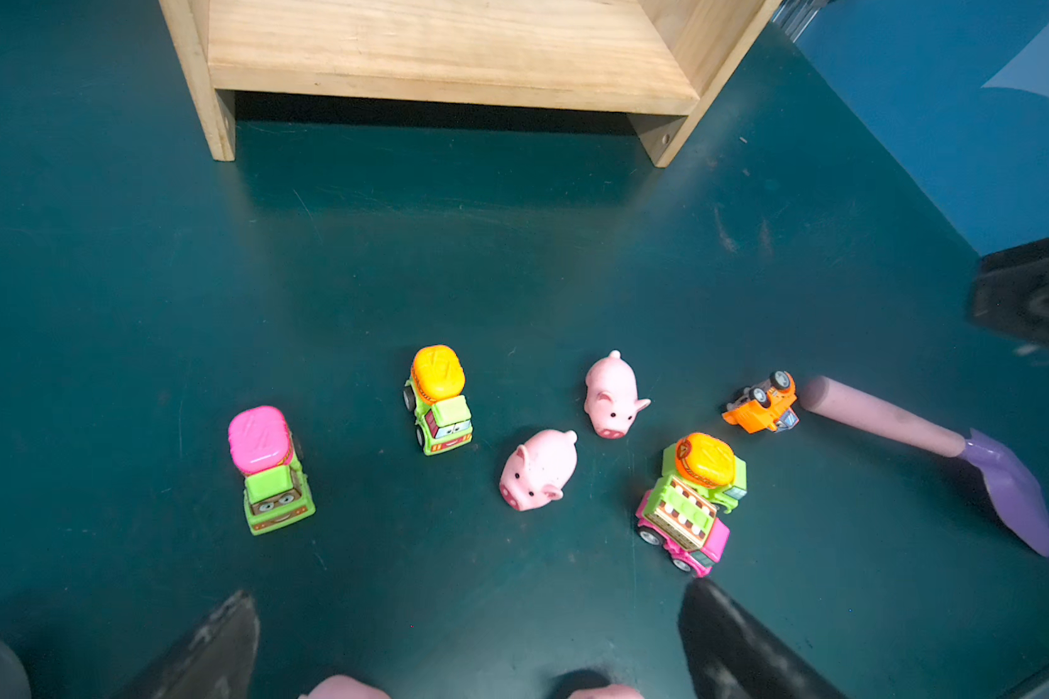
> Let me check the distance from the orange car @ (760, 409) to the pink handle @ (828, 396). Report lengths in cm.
6.9
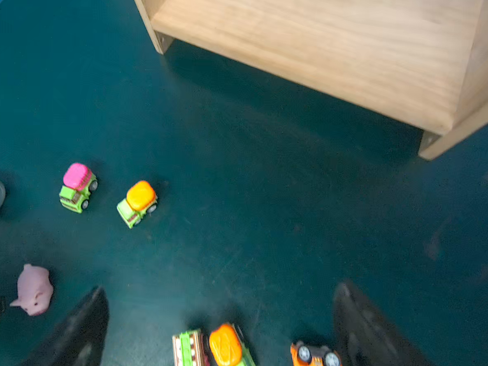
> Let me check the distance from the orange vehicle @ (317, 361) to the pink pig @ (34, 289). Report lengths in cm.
29.2
